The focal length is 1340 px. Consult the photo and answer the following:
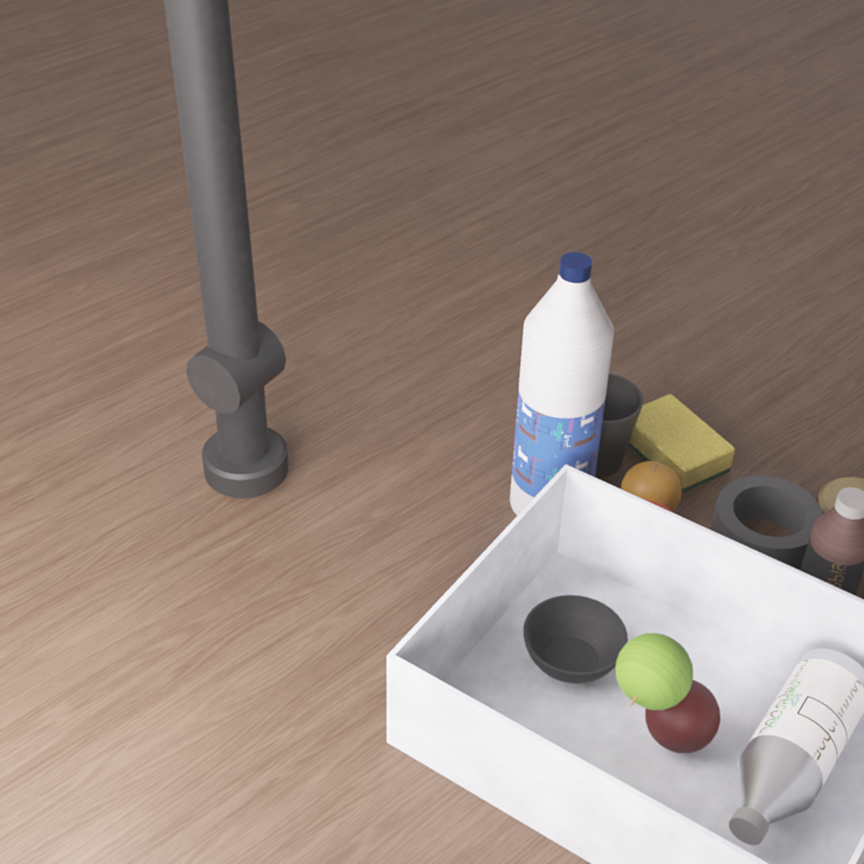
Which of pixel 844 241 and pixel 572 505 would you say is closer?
pixel 572 505

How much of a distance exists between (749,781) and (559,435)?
1.270 ft

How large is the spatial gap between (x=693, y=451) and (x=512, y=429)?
0.210 meters

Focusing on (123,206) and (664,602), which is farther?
(123,206)

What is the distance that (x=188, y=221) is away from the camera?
1882 mm

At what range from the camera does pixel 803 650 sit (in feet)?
4.167

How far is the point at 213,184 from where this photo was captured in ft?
4.021

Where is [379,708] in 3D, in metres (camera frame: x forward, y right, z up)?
(1.247, -0.049, -0.256)

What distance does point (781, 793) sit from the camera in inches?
43.99

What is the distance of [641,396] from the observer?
1460mm

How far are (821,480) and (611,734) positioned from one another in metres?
0.444

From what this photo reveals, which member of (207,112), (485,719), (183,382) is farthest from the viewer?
(183,382)

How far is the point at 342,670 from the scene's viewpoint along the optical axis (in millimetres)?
1280

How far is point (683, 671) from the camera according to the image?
3.742 ft

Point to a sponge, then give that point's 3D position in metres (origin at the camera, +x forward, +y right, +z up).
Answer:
(681, 442), at (1.488, 0.276, -0.012)

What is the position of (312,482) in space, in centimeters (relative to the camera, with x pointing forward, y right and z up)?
(147.9, -13.2, -5.6)

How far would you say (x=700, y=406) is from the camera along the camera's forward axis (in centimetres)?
159.4

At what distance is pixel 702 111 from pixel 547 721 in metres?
1.260
